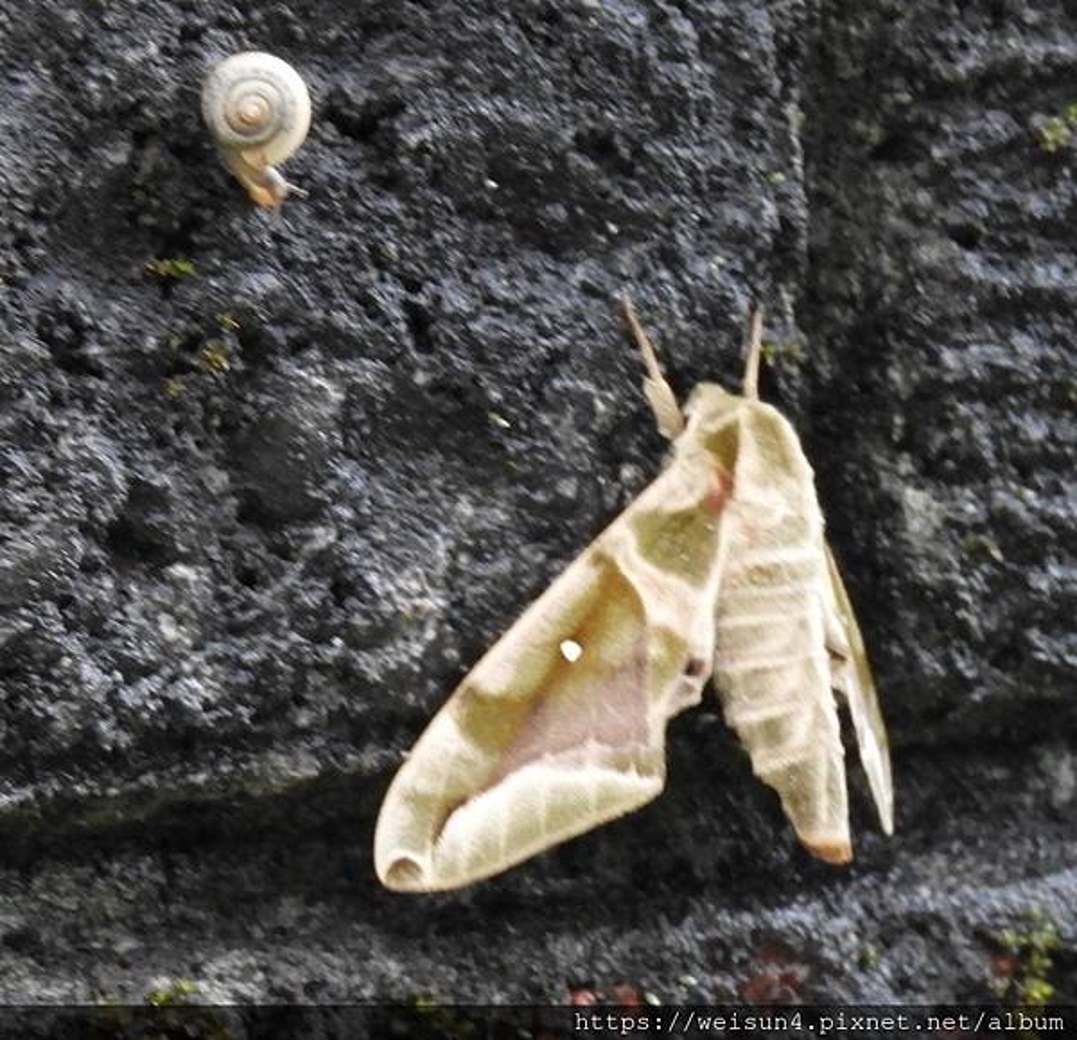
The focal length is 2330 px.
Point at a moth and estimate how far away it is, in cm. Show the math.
Position in the image: (654, 661)
Endpoints: (390, 888), (815, 505)
Span in the image = sqrt((815 - 390)^2 + (888 - 505)^2) = 572 px
Actual span ≈ 4.2 cm
Distance = focal length * actual span / span in the image = 2330 * 4.2 / 572 = 17.1 cm
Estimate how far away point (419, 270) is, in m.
0.169
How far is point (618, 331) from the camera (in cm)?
17.3
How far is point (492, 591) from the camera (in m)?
0.170
